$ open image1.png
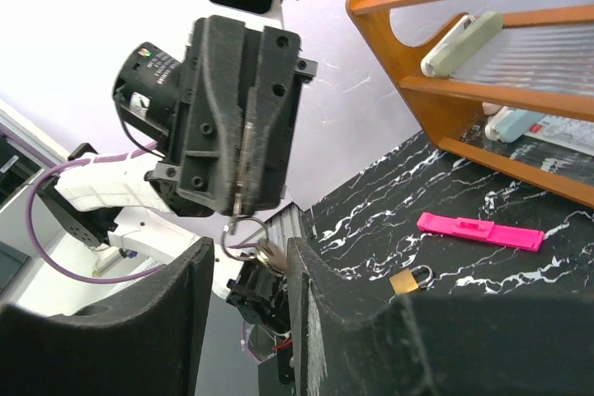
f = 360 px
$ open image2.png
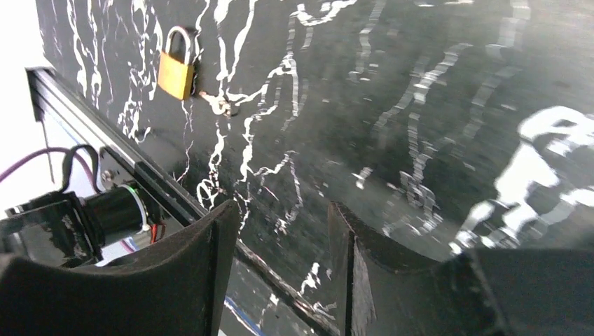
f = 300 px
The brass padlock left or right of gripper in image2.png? left
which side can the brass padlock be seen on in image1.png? right
